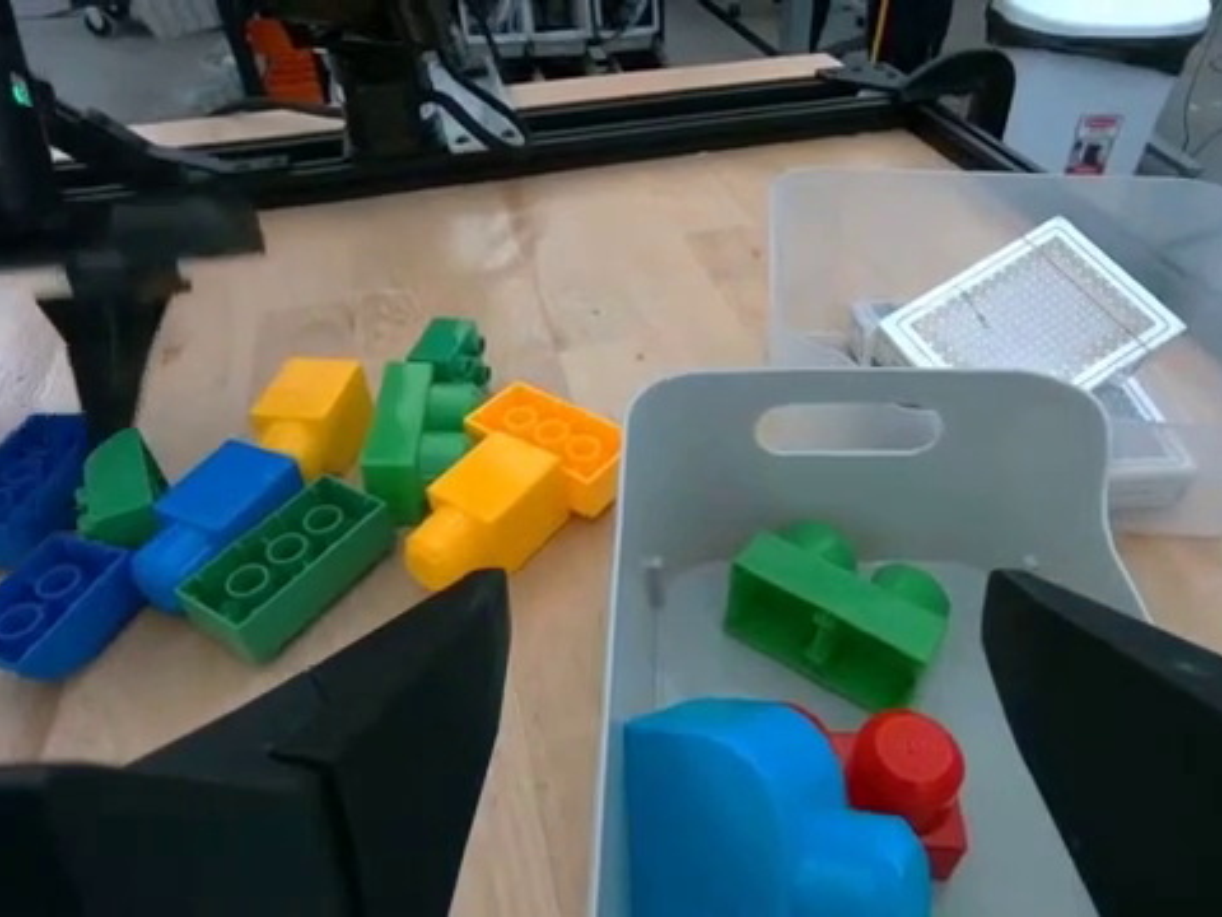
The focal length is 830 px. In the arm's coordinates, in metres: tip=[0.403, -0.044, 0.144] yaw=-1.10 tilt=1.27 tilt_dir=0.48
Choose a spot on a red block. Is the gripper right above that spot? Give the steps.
Red block: at (902, 765)
Going straight down, the gripper lands at: (743, 877)
Gap right in the image: about 0.040 m
Gap up in the image: about 0.035 m
Image right, in the arm's axes = (cos(yaw), sin(yaw)) = (cos(-1.10), sin(-1.10)) = (0.454, -0.891)
Image up, in the arm's axes = (-sin(yaw), cos(yaw)) = (0.891, 0.454)
Move = gap right * image right + gap up * image up = 0.040 * (0.454, -0.891) + 0.035 * (0.891, 0.454) = (0.049, -0.020) m
New position = tip + move = (0.403, -0.044) + (0.049, -0.020) = (0.452, -0.064) m
Distance to move = sqrt(0.049^2 + (-0.020)^2) = 0.053 m
Lined up (within 0.02 m)? 0.053 >= 0.02, so no
